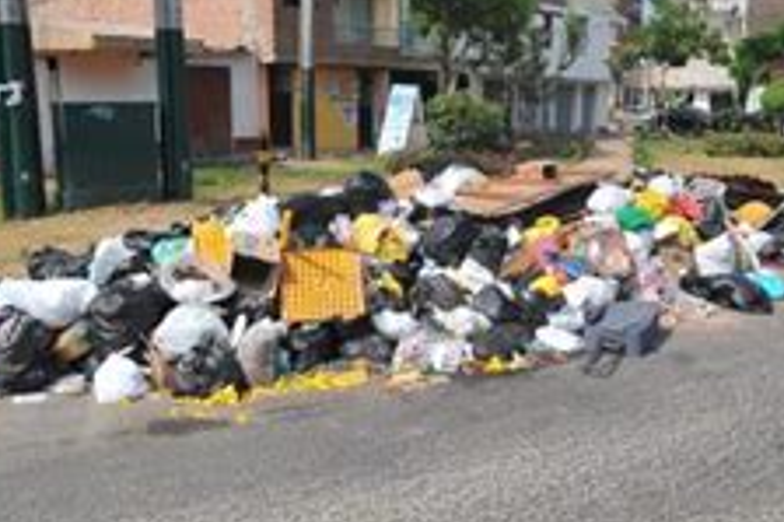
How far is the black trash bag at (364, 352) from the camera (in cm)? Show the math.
Edges: (343, 342), (392, 356)
Physical size ≈ 36.2 cm
Apparent size = √((392 − 343)² + (356 − 342)²) = 51 px
Focal length ≈ 800 px
Depth = focal length × physical size / apparent size = 800 × 36.2 / 51 = 567.8 cm
